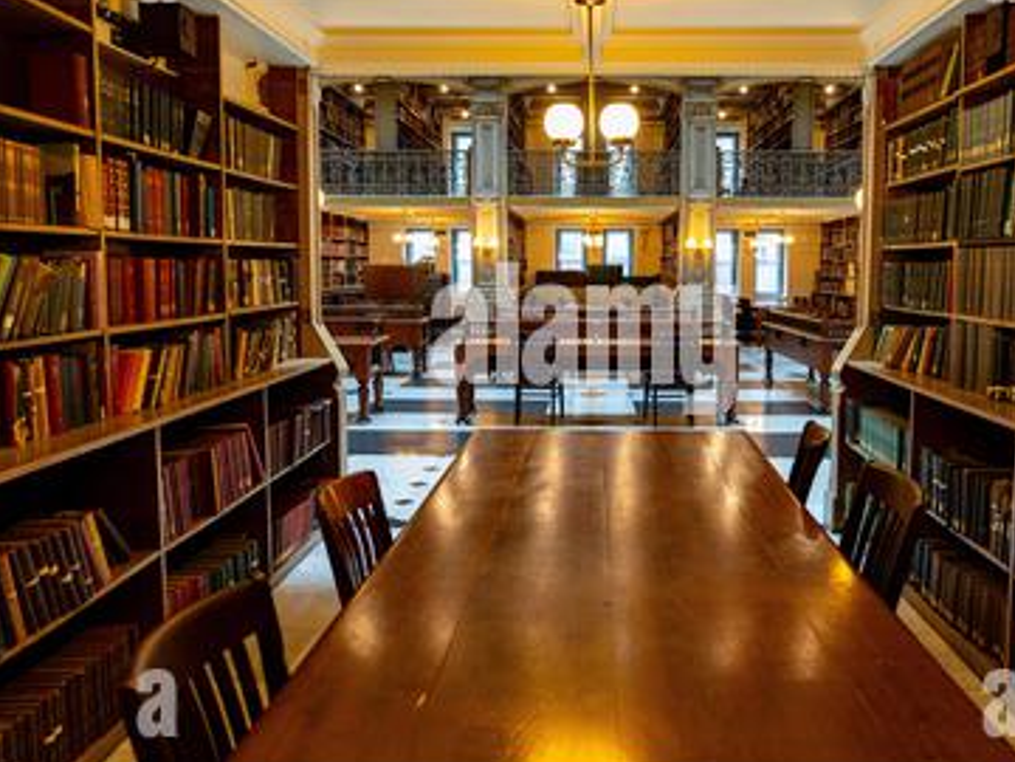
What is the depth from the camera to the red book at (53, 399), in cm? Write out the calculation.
Opposite edges: (49, 354), (56, 434)
True size across the line of sight ≈ 22.6 cm
Size in pixels = √((56 - 49)² + (434 - 354)²) = 80 px
Focal length ≈ 920 px
Depth = focal length · true size / size in pixels = 920 · 22.6 / 80 = 259.9 cm
